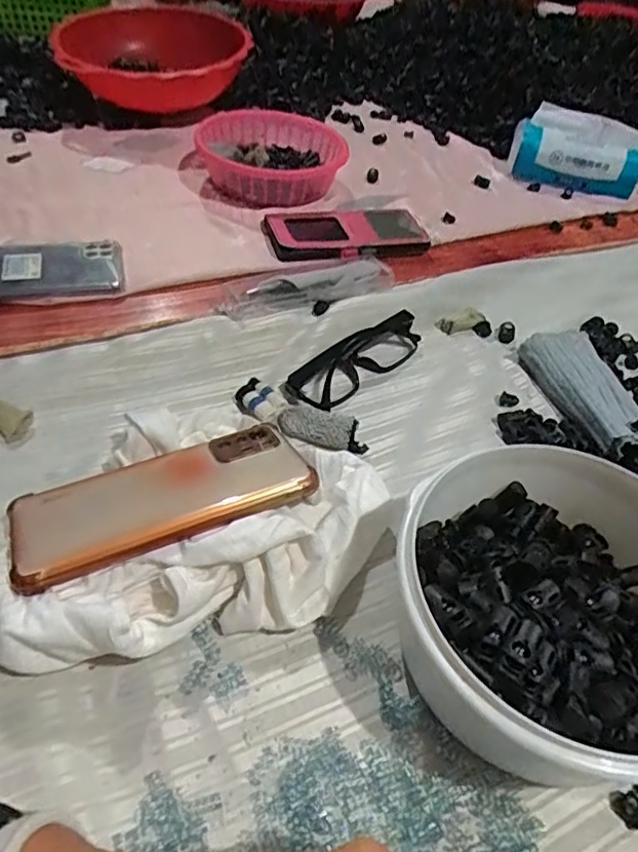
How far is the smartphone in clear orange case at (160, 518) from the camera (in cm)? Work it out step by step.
Edge pixels: (9, 553), (298, 451)
True size ≈ 17.4 cm
Size in pixels = √((298 - 9)² + (553 - 451)²) = 306 px
Focal length ≈ 580 px
Distance from the camera = focal length × true size / size in pixels = 580 × 17.4 / 306 = 33.0 cm
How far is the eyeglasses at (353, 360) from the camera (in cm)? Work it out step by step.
Edge pixels: (289, 397), (414, 316)
True size ≈ 11.8 cm
Size in pixels = √((414 - 289)² + (397 - 316)²) = 149 px
Distance from the camera = focal length × true size / size in pixels = 580 × 11.8 / 149 = 45.9 cm
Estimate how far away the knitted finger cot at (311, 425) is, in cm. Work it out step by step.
Edge pixels: (277, 415), (354, 433)
True size ≈ 5.6 cm
Size in pixels = √((354 - 277)² + (433 - 415)²) = 79 px
Distance from the camera = focal length × true size / size in pixels = 580 × 5.6 / 79 = 41.1 cm
